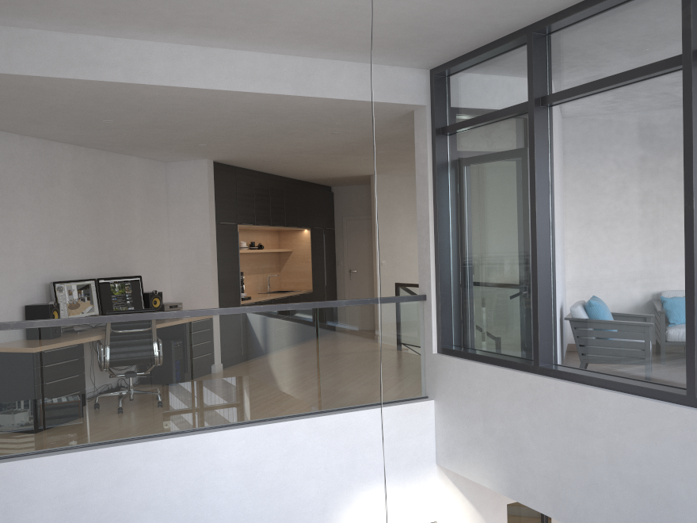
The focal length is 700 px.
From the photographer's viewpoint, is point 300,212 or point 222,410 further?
point 300,212

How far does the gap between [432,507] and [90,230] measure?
4608 millimetres

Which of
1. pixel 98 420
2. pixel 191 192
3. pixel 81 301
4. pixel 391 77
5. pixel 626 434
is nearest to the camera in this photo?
pixel 626 434

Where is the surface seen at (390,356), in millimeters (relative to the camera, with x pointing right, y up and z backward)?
(358, -800, -5908)

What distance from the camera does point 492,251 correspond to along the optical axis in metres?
5.47

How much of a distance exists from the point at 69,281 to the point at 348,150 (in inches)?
138

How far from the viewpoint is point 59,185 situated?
7250mm

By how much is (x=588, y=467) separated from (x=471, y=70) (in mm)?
3132

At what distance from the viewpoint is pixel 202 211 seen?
29.2ft

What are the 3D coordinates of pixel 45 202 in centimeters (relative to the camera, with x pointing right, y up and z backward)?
(-302, 59, -705)

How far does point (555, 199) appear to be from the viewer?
4.82 meters

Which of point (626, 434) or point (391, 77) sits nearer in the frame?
point (626, 434)

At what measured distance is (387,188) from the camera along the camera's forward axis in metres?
11.4

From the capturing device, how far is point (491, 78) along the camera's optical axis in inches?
213

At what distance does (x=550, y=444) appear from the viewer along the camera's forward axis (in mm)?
4692

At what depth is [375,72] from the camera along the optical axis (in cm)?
573

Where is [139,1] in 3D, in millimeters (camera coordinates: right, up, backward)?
(-1232, 1526, -4189)

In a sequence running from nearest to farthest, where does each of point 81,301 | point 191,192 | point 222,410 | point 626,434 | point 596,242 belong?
point 626,434
point 596,242
point 222,410
point 81,301
point 191,192

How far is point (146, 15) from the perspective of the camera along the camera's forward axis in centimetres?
443

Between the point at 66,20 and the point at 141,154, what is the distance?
3.92 m

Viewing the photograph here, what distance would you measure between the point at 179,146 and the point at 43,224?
165 centimetres

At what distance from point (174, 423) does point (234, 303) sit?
14.3 ft

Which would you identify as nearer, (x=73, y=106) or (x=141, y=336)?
(x=141, y=336)
